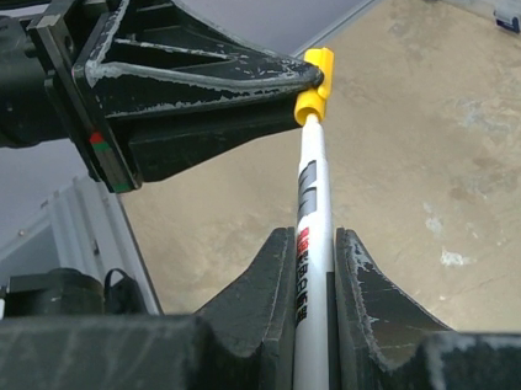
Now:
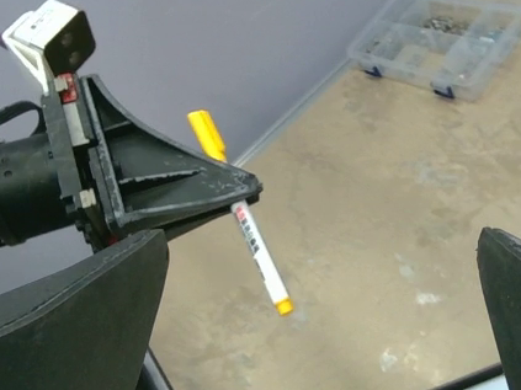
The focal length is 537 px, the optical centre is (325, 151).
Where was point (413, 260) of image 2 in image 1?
[443, 213]
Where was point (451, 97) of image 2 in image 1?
[515, 31]
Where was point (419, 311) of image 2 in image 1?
[442, 272]
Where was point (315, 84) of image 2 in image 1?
[361, 1]
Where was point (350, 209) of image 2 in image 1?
[380, 146]
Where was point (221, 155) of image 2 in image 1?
moved
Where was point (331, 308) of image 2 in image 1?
hidden
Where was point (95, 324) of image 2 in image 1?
on the gripper
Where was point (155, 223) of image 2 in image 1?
moved
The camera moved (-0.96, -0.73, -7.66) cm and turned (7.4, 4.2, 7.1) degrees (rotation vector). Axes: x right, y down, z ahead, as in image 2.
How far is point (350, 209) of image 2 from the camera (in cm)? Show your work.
Match in image 1: (380, 146)
Lens distortion: small
Without the rotation = (380, 146) rotated by (-7.4, -4.2, -7.1) degrees = (344, 211)
Disparity in x = 344 − 350 = -6 px, too small to triangulate
Estimated depth ≈ 61.8 cm
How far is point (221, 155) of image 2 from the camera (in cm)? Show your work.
Match in image 1: it moved, so can't triangulate
Estimated depth ≈ 33.4 cm
